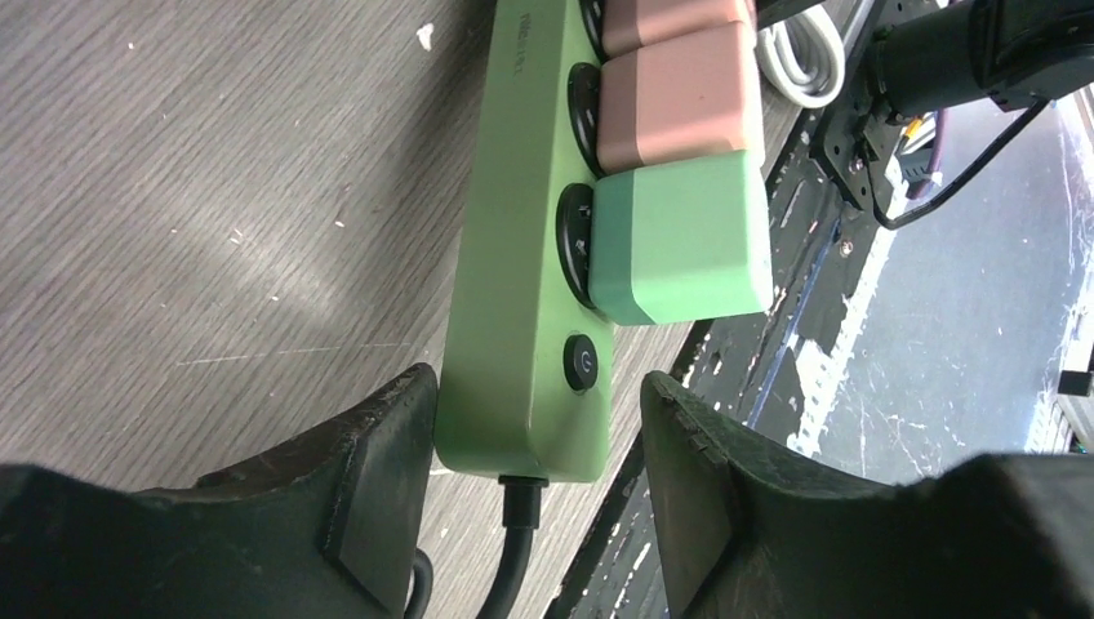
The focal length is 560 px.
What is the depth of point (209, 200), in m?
0.179
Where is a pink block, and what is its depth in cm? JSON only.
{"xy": [681, 106], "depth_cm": 15.7}
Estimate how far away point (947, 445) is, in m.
0.465
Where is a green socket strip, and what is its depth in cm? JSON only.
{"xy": [525, 370], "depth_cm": 13.3}
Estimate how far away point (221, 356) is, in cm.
18.1
